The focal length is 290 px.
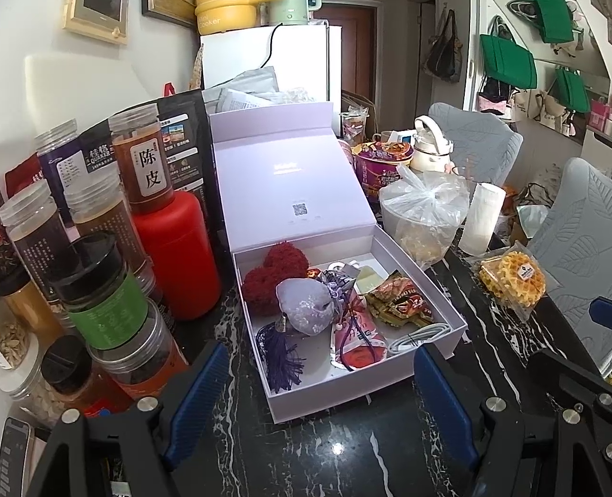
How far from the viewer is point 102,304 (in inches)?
6.99

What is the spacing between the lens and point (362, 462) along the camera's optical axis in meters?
0.22

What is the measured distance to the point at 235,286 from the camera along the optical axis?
423 millimetres

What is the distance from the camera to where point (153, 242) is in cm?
29.0

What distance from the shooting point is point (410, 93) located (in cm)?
279.5

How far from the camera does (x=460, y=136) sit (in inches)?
31.08

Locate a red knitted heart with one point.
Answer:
(272, 277)

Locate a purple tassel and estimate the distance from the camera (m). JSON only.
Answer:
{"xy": [282, 362], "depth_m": 0.296}

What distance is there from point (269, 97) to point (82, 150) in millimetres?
422

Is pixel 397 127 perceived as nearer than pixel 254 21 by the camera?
No

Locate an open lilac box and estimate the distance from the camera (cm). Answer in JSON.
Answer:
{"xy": [343, 396], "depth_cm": 26.3}

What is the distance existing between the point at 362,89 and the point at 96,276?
13.422ft

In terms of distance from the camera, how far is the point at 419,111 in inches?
107.98

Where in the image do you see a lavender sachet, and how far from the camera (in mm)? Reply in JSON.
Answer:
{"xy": [303, 305], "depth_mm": 275}

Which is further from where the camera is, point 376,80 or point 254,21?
point 376,80

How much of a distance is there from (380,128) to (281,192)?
367.2cm

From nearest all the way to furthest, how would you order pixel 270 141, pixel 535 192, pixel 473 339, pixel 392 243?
pixel 473 339 → pixel 392 243 → pixel 270 141 → pixel 535 192

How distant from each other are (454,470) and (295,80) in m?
1.13

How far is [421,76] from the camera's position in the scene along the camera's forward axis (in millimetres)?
2530

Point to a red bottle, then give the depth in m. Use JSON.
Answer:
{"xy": [177, 248], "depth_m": 0.309}

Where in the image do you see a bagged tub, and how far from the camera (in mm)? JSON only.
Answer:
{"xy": [424, 215], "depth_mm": 397}

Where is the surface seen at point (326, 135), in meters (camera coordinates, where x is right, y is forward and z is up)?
(0.037, 0.516, 0.211)

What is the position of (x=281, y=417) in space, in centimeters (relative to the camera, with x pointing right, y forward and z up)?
(-2.5, 25.0, -16.4)
